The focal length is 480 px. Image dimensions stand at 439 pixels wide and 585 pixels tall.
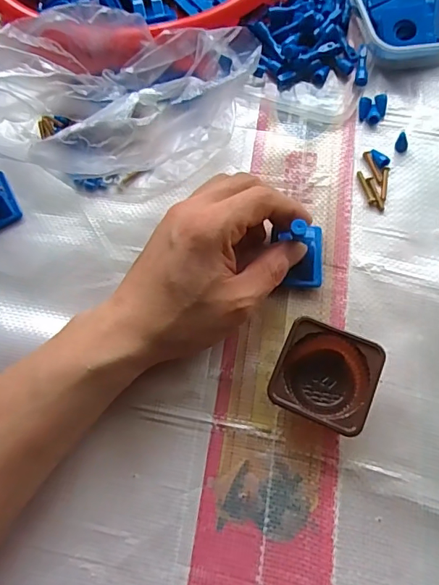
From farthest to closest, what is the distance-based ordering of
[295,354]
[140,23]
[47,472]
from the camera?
[140,23]
[295,354]
[47,472]

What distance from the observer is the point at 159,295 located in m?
0.263

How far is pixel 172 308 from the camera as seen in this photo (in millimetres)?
262

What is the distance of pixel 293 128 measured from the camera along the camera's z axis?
363 mm

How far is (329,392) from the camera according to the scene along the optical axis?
0.974ft

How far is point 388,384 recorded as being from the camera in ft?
0.981

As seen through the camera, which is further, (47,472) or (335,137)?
(335,137)

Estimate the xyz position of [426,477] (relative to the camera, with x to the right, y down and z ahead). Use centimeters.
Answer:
(11.5, 10.2, 28.1)

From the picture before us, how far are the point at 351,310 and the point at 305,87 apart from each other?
18.9cm

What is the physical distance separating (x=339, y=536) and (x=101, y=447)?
0.463 ft

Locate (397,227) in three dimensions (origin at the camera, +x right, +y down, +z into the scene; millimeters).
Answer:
(123, -45, 332)

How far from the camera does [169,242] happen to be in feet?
0.865

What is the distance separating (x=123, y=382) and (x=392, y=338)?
0.545 ft

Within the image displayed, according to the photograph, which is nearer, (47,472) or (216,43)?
(47,472)

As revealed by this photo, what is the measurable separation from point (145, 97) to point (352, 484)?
275mm

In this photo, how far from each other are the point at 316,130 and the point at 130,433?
251 millimetres

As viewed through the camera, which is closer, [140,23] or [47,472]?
[47,472]

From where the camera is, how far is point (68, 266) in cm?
33.4

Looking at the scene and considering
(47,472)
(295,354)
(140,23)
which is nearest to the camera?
(47,472)

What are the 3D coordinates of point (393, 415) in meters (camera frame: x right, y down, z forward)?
(0.103, 0.071, 0.294)

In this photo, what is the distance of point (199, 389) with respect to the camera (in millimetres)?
305

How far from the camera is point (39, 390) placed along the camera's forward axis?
0.838ft

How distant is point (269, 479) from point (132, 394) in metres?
0.094
